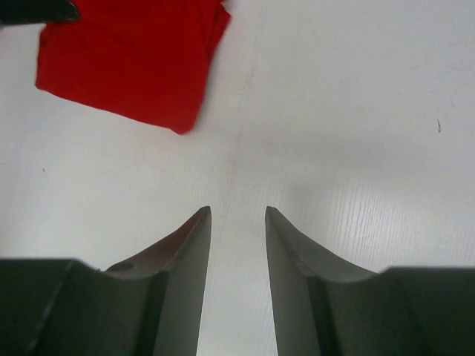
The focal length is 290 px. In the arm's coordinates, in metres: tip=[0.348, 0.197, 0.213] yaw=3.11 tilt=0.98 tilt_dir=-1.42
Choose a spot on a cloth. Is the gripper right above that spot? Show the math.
Cloth: pixel (134, 59)
Going straight down, the gripper lands at: (286, 208)
Error right in the image ≈ -0.132 m
Error up in the image ≈ 0.148 m
Image right, in the arm's axes = (cos(yaw), sin(yaw)) = (cos(3.11), sin(3.11)) = (-1.000, 0.032)
Image up, in the arm's axes = (-sin(yaw), cos(yaw)) = (-0.032, -1.000)
Move = error right × image right + error up × image up = -0.132 × (-1.000, 0.032) + 0.148 × (-0.032, -1.000) = (0.127, -0.152) m
New position = tip + move = (0.348, 0.197) + (0.127, -0.152) = (0.475, 0.045) m
Distance to move = √(0.127² + (-0.152)²) = 0.198 m
Lined up (within 0.02 m)? 0.198 ≥ 0.02, so no
